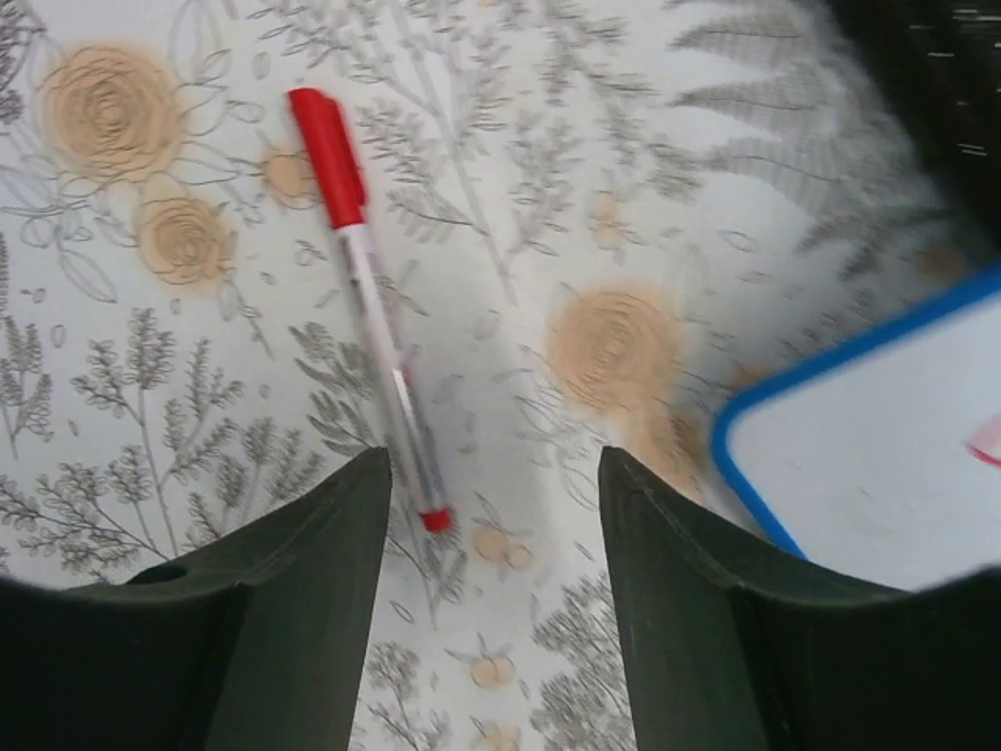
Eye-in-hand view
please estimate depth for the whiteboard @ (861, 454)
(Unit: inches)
The whiteboard @ (861, 454) sits about 6.8 in away.

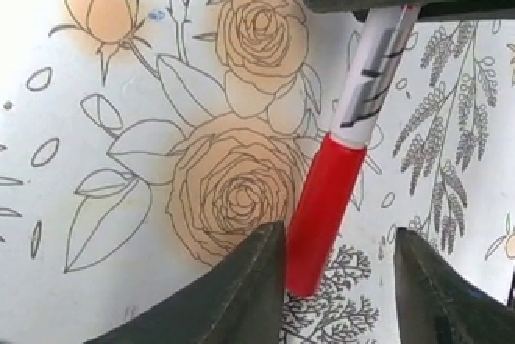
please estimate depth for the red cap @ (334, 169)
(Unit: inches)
The red cap @ (334, 169) sits about 5.7 in away.

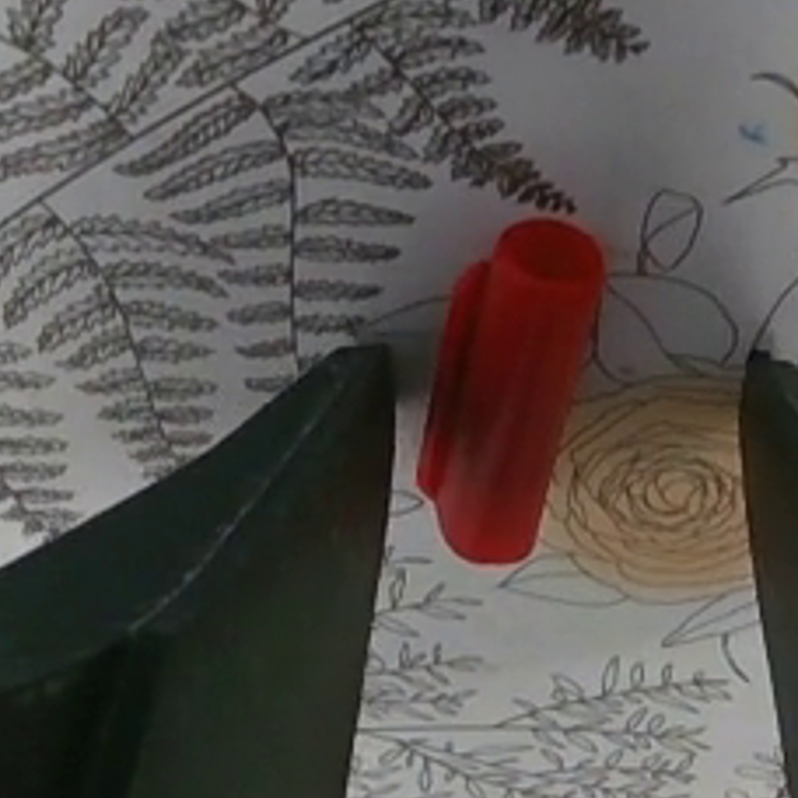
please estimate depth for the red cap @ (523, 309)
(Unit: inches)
The red cap @ (523, 309) sits about 5.2 in away.

